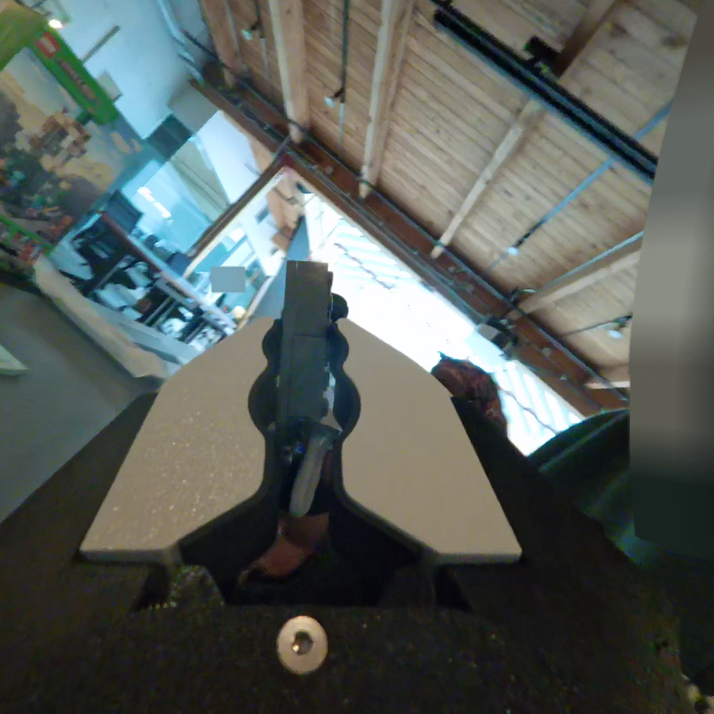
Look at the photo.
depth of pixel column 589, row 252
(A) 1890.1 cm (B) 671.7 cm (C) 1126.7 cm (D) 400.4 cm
(D) 400.4 cm
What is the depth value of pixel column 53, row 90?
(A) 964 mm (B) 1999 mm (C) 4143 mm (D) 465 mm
(D) 465 mm
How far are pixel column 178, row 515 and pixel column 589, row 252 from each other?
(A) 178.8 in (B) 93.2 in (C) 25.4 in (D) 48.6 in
(A) 178.8 in
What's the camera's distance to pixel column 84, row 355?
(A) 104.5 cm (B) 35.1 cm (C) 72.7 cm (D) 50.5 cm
(D) 50.5 cm
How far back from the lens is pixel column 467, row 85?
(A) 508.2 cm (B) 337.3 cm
(B) 337.3 cm
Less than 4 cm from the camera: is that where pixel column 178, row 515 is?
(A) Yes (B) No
(B) No
